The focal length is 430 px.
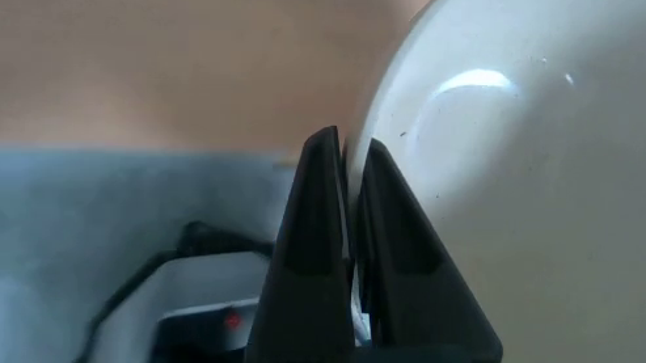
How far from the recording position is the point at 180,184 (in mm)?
905

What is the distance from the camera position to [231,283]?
74.6 cm

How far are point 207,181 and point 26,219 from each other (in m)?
0.344

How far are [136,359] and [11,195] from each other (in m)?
0.386

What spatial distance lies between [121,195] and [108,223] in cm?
6.0

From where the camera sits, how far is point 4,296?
0.781 meters

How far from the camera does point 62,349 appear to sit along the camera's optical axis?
0.849 meters

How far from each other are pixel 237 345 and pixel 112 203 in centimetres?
37.7

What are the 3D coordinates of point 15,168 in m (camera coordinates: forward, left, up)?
(0.755, 0.563, 0.024)

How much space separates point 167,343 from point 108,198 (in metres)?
0.322

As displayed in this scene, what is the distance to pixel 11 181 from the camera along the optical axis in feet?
2.476

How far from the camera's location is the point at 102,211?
2.751 ft

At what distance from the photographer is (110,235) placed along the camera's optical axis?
33.59 inches

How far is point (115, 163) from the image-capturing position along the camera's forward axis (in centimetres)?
83.8

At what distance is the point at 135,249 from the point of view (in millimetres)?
880

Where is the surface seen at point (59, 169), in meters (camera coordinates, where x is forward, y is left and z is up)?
(0.791, 0.501, 0.023)

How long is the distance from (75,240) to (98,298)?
0.432ft

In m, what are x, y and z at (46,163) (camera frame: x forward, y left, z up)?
(0.779, 0.519, 0.035)
